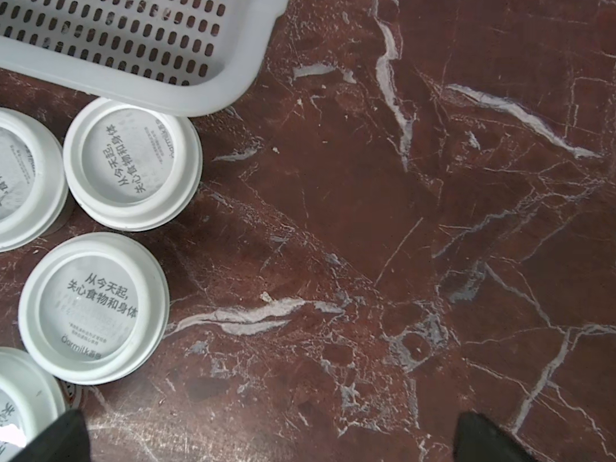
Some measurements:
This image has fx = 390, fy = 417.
1. I'm wondering whether the yogurt lid near (95, 294) is less wide than 12 centimetres.
Yes.
